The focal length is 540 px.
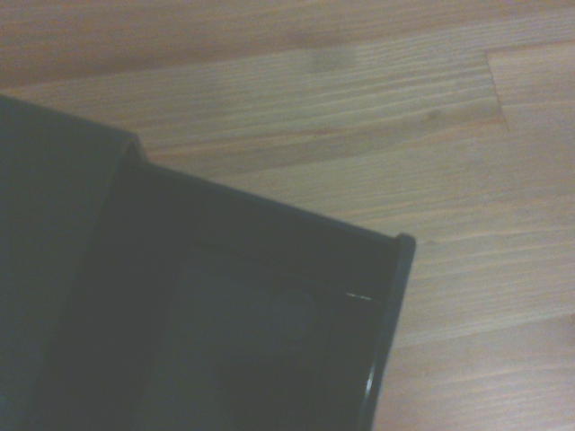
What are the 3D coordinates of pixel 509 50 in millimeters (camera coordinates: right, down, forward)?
(120, -92, 293)

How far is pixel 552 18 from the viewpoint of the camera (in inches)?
11.83

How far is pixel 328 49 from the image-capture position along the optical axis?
282 millimetres

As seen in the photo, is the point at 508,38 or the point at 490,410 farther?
the point at 508,38

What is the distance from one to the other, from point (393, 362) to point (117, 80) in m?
0.187

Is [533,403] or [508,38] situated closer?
[533,403]

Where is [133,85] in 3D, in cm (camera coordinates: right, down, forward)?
(-7.4, -6.6, 26.6)

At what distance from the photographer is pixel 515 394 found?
0.823 ft

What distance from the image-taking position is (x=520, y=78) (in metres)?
0.290

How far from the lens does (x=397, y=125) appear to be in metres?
0.276

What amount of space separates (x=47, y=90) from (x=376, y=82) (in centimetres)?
16.2

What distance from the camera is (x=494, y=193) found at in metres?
0.273

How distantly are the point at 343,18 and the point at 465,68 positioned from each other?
0.069 metres

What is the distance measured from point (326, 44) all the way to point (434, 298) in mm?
139

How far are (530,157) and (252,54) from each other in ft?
0.496

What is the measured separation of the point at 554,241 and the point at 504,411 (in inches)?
3.40

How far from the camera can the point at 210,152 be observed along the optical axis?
0.262 meters

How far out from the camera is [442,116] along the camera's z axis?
0.280m

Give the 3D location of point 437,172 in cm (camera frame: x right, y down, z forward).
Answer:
(7.6, -2.5, 27.2)

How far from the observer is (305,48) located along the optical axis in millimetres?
281
